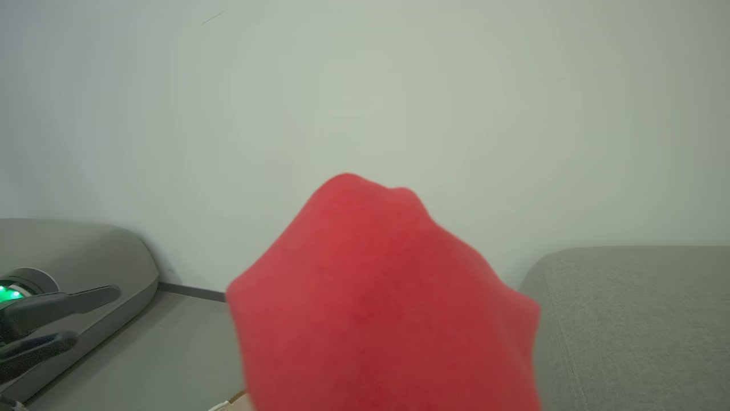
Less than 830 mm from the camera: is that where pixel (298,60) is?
yes
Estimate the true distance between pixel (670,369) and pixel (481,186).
~334 mm
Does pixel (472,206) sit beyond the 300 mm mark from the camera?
yes
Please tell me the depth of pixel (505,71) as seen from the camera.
~424 mm
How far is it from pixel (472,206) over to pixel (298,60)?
~433 mm
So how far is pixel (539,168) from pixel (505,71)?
~164 mm
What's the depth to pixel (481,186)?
~508 mm
